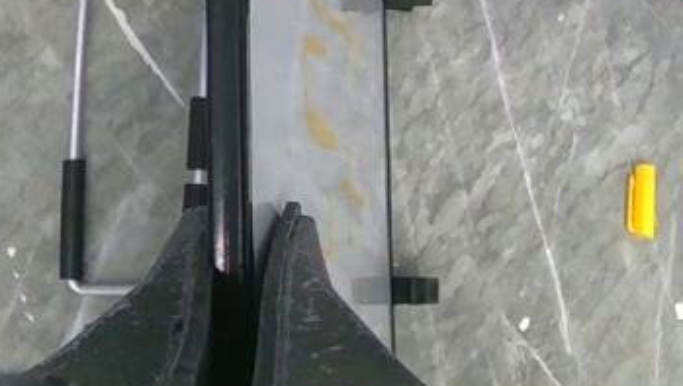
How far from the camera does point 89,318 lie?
373 mm

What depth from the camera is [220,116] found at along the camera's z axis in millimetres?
126

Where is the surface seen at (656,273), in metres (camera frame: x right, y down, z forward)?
(0.179, 0.045, 0.499)

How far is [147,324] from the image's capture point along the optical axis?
0.09 meters

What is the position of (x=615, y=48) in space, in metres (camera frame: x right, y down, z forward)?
(0.159, -0.085, 0.497)

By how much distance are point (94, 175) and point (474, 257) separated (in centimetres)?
20.0

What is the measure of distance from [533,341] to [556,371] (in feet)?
0.07

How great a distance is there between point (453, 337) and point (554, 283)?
0.227 ft

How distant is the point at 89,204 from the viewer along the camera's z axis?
1.230 ft

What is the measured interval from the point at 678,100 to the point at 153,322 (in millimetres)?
479

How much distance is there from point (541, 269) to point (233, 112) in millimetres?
366

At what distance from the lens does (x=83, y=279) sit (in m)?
0.37

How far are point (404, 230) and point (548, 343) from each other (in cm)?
10.5

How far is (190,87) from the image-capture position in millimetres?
398

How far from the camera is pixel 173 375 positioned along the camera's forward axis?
8.1cm

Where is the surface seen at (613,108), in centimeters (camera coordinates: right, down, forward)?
(15.6, -4.9, 49.4)

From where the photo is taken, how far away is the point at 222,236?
0.12 m

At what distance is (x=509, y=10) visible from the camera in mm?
470
